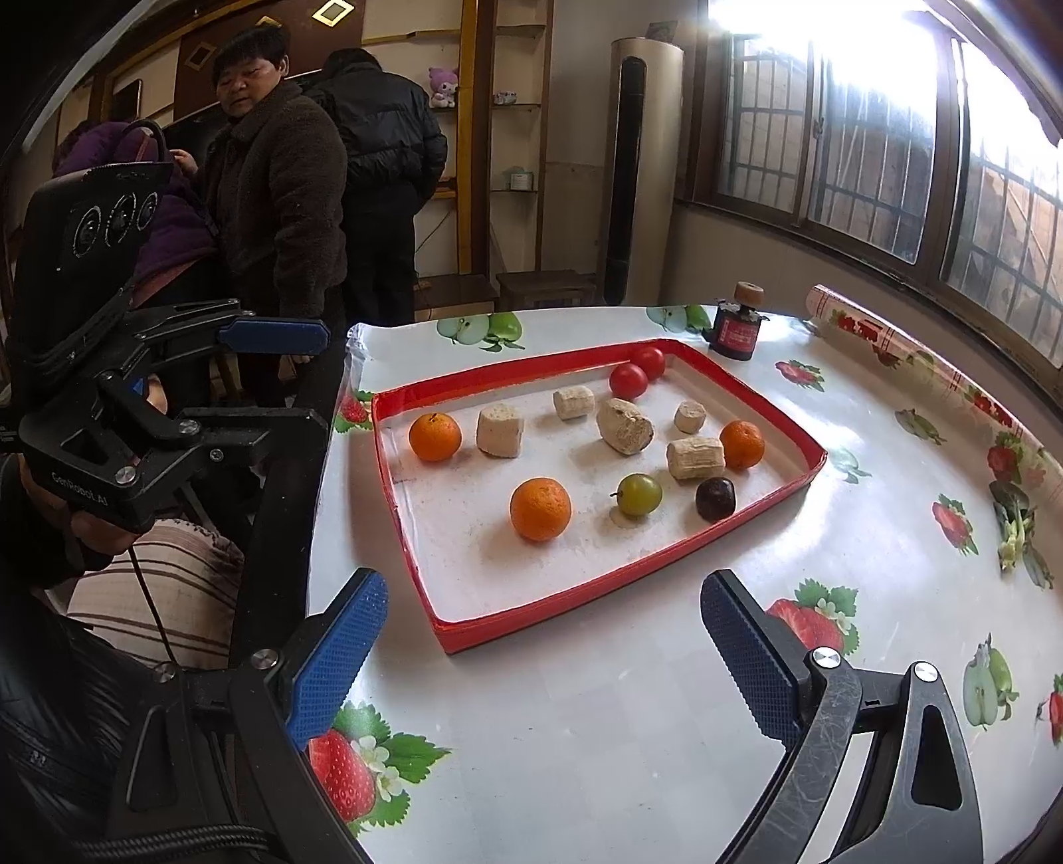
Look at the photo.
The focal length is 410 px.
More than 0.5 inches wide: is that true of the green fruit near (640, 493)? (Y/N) Y
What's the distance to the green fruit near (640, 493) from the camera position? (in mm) 236 millimeters
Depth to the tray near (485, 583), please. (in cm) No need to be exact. 21 centimeters
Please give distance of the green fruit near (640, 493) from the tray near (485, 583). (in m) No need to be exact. 0.10 meters
